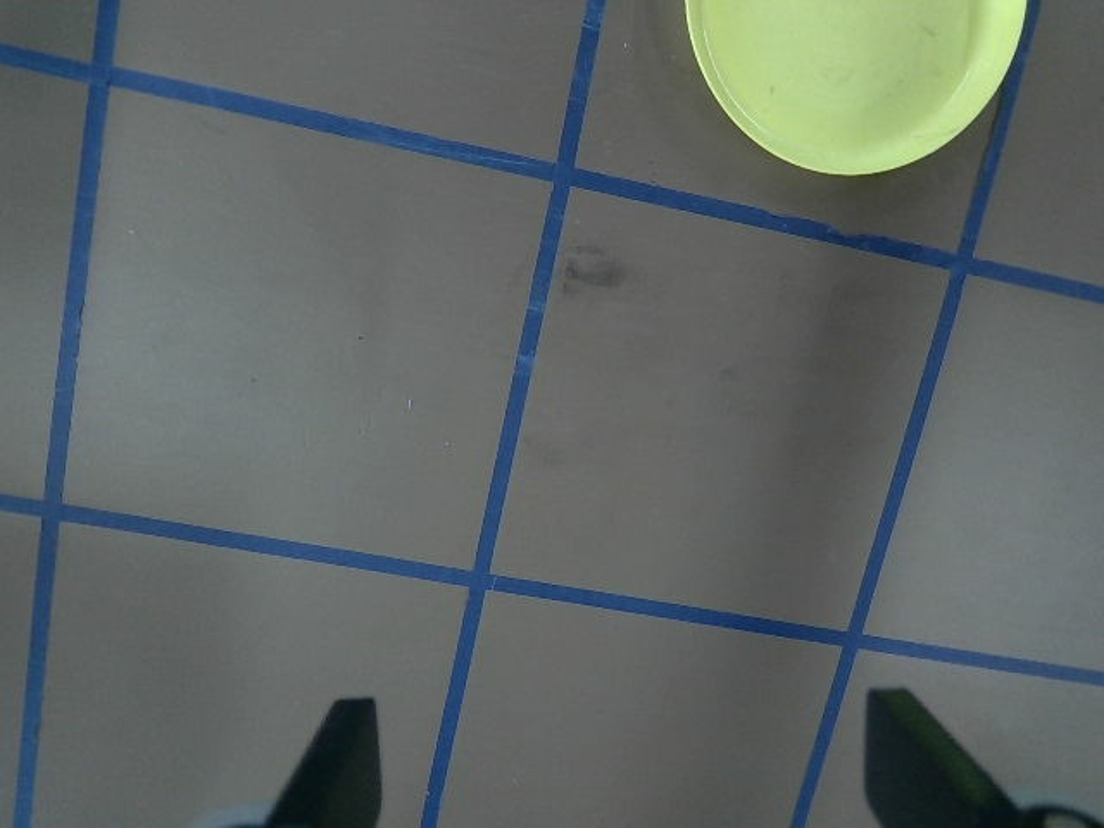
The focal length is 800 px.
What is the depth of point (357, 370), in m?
0.447
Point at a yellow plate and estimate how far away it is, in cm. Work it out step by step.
Location: (854, 78)
Edges: (708, 87), (999, 87)
Span in the image = 999 - 708 = 291 px
Actual span ~ 16.0 cm
Distance from the camera = focal length * actual span / span in the image = 800 * 16.0 / 291 = 44.0 cm
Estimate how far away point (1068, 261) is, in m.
0.467
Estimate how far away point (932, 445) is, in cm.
48.3
